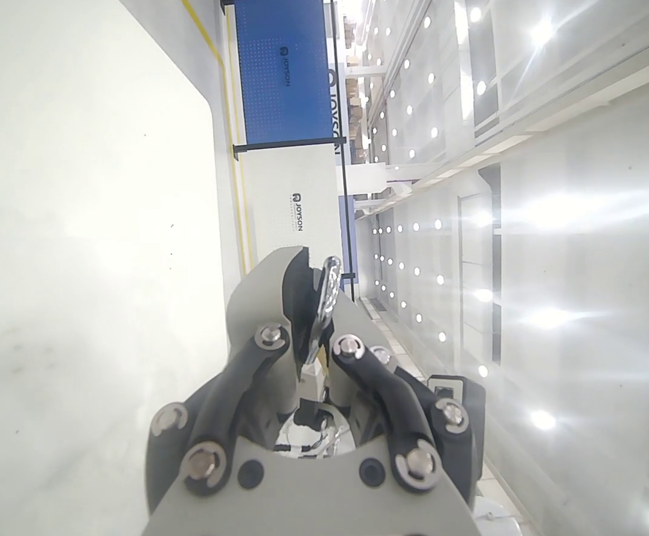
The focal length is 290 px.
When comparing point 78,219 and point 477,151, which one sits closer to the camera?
point 78,219

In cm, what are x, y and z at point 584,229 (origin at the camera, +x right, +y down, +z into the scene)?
(339.7, -50.0, 364.7)

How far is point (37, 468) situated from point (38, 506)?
1.20 inches

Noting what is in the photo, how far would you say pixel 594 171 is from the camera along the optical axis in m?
3.49

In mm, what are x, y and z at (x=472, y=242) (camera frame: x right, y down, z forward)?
(2786, -478, 5424)

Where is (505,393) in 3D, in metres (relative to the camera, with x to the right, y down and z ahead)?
(3.107, 2.148, 4.814)

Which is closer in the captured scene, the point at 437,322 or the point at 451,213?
the point at 451,213

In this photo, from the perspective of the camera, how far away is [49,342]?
0.23 metres

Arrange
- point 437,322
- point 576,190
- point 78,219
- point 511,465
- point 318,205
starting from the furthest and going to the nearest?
point 437,322
point 511,465
point 576,190
point 318,205
point 78,219

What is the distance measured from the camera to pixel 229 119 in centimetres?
295.3

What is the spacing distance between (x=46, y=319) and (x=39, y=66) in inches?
8.52

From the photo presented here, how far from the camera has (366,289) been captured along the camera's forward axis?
7465 mm

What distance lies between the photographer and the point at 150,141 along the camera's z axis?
39.7cm

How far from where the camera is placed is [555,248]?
4.00 meters

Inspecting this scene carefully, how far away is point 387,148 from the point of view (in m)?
6.55

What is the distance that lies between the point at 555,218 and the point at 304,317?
201.58 inches

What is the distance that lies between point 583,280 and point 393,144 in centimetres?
443.5

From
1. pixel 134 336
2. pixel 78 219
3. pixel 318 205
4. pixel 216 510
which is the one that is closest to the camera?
pixel 216 510

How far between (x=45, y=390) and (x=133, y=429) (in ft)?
0.48

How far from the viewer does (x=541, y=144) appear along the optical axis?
406.5cm

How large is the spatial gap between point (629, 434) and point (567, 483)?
1.25 metres

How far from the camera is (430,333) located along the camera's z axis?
659.6cm

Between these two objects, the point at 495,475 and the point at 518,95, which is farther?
the point at 495,475
